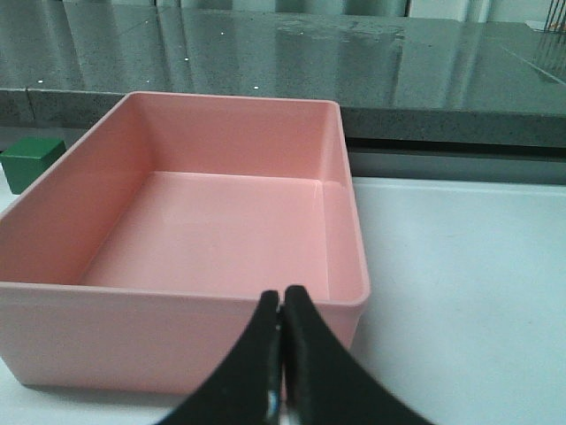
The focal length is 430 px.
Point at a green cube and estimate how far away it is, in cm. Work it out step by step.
Position in the image: (30, 155)
Opposite edges: (6, 177), (49, 138)
Apparent size = √((49 − 6)² + (177 − 138)²) = 58 px
Real size ≈ 6.4 cm
Depth = focal length × real size / apparent size = 430 × 6.4 / 58 = 47.4 cm
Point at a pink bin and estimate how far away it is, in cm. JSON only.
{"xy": [193, 203], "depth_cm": 48.2}
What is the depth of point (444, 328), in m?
0.343
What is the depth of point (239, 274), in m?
0.381
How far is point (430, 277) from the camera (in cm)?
39.4
